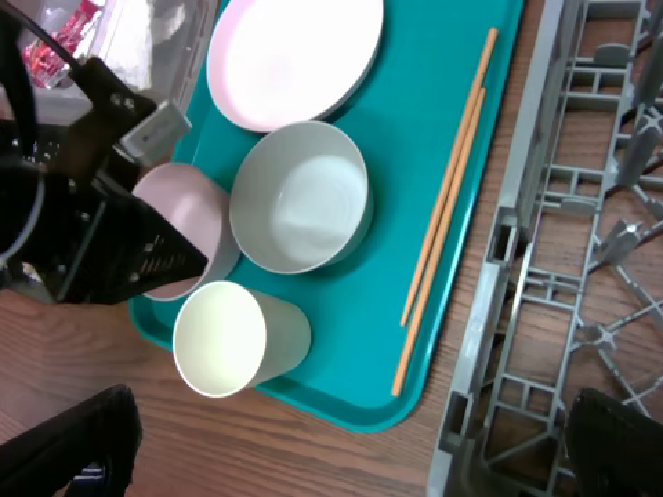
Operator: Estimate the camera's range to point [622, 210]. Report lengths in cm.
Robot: I'd say 28.5 centimeters.
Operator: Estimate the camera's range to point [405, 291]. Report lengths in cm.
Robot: I'd say 34.0 centimeters.
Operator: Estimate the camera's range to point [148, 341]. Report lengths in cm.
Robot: I'd say 45.1 centimeters.
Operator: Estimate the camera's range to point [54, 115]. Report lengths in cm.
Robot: I'd say 57.4 centimeters.
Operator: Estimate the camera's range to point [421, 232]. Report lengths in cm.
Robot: I'd say 34.2 centimeters.
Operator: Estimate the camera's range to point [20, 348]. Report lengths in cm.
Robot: I'd say 53.7 centimeters.
